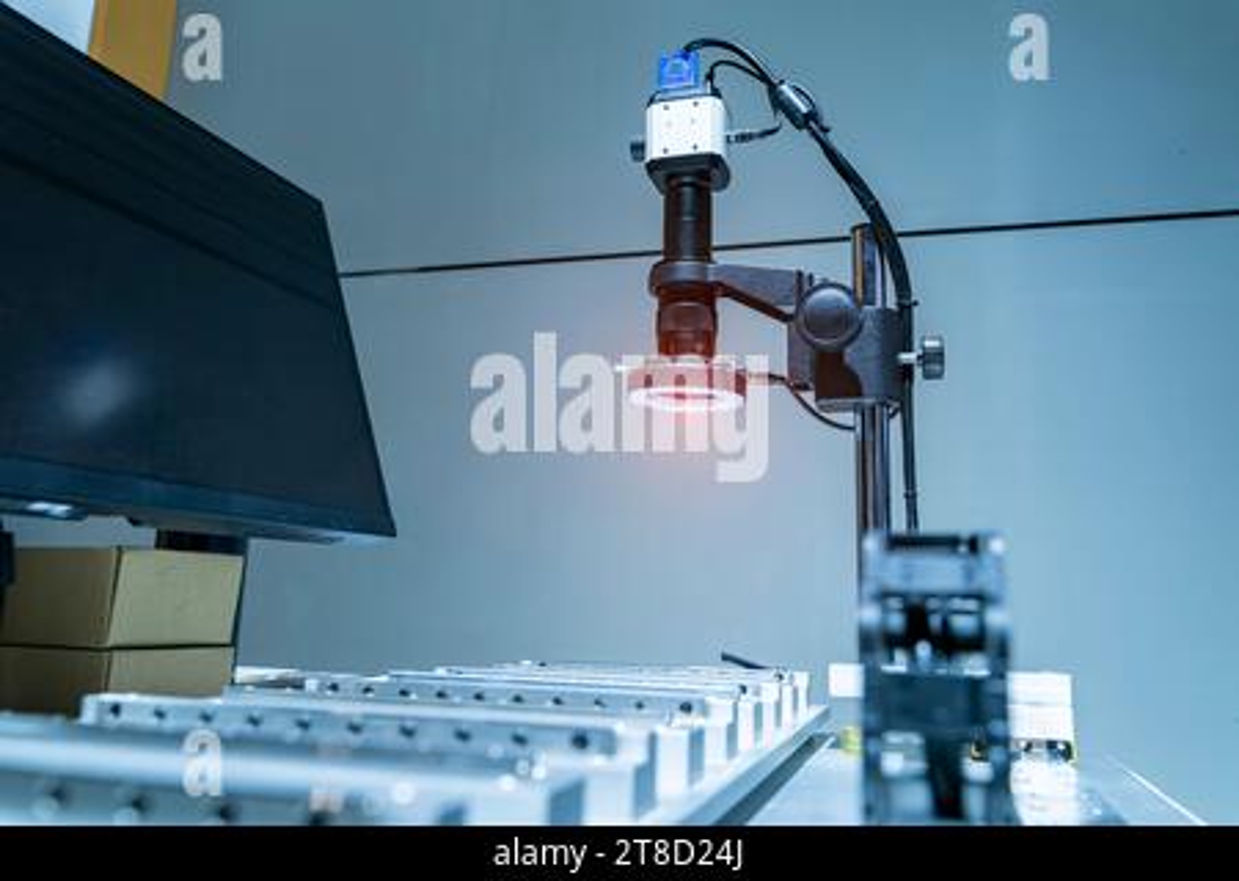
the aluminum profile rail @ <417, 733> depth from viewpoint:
62.2 cm
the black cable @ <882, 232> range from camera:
96.8 cm
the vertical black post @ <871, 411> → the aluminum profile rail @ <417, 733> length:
46.9 cm
